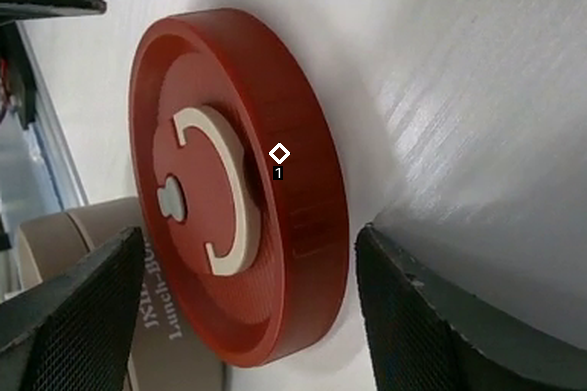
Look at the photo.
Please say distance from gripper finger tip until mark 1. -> about 2.2 centimetres
